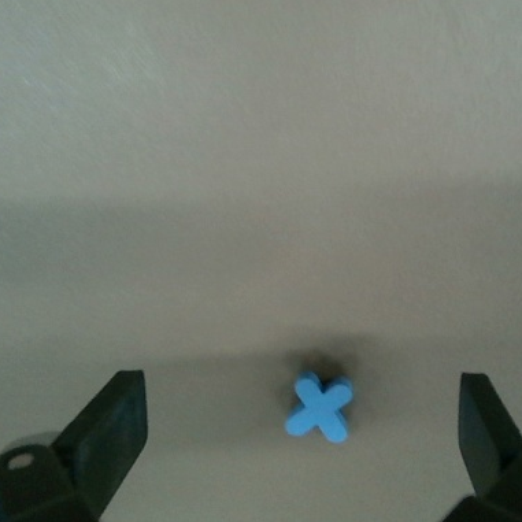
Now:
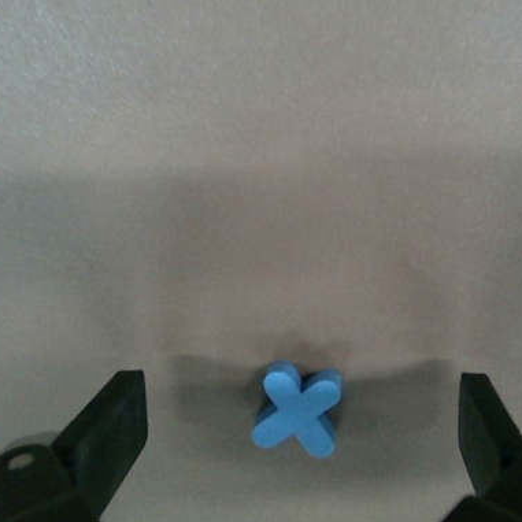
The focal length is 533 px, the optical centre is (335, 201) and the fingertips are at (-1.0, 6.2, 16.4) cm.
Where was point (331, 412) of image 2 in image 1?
[344, 408]
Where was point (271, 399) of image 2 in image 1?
[300, 399]
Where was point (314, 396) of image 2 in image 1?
[332, 396]
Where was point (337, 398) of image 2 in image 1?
[350, 397]
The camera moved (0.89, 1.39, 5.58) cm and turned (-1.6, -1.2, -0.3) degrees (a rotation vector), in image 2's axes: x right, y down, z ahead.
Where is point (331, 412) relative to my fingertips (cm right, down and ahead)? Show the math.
Match in image 1: (344, 408)
Lens distortion: small
With the camera's turn undone = (344, 408) rotated by (1.6, 1.2, 0.3) degrees = (354, 391)
Shift in x = 354 - 331 = 23 px
Pixels from centre = 354 - 335 = 19 px
Depth = (focal length × move right - pixels from centre × move ahead) / shift = (533 × 0.89 - 19 × 5.58) / 23 = (474.37 - 106.02) / 23 = 368.35 / 23 = 16.0 cm
Right of the camera = (x - centre x) × depth / focal length = (331 - 335) × 16.0 / 533 = -0.1 cm
Down from the camera = (y - centre y) × depth / focal length = (412 - 201) × 16.0 / 533 = 6.3 cm
Offset = (right, down, depth) - fingertips = (-0.1, 6.3, 16.0) - (-1.0, 6.2, 16.4) = (0.9, 0.1, -0.4) cm
If I closed now, would that point be between the fingertips? yes
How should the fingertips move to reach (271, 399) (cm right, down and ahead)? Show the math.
Match in image 1: (300, 399)
Lens distortion: small
With the camera's turn undone = (300, 399) rotated by (1.6, 1.2, 0.3) degrees = (311, 382)
Shift in x = 311 - 271 = 40 px
Pixels from centre = 311 - 335 = -24 px
Depth = (focal length × move right - pixels from centre × move ahead) / shift = (533 × 0.89 - (-24) × 5.58) / 40 = (474.37 - (-133.92)) / 40 = 608.29 / 40 = 15.2 cm
Right of the camera = (x - centre x) × depth / focal length = (271 - 335) × 15.2 / 533 = -1.8 cm
Down from the camera = (y - centre y) × depth / focal length = (399 - 201) × 15.2 / 533 = 5.6 cm
Offset = (right, down, depth) - fingertips = (-1.8, 5.6, 15.2) - (-1.0, 6.2, 16.4) = (-0.8, -0.6, -1.2) cm
If I closed now, would that point be between the fingertips? yes
